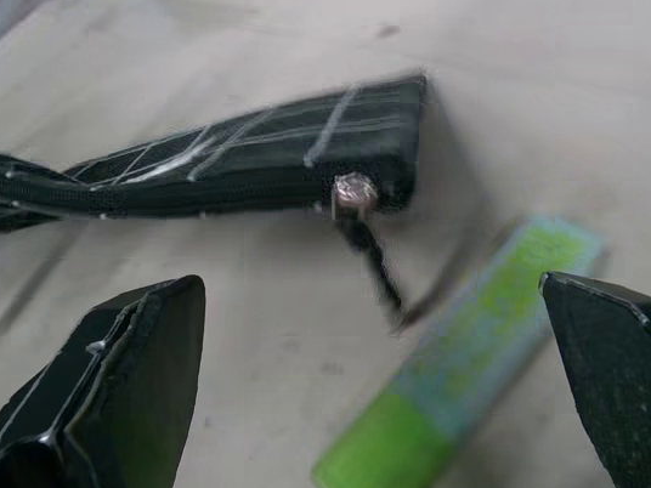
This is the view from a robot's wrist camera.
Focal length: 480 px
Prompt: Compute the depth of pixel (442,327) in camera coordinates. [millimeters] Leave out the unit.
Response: 156

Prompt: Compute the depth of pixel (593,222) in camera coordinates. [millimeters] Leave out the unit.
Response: 162

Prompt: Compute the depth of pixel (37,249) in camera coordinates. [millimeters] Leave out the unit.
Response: 272

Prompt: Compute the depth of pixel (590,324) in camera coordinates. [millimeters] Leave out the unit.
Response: 84

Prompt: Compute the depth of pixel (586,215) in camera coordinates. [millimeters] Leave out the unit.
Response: 164

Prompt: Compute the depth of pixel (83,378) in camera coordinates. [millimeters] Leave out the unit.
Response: 60

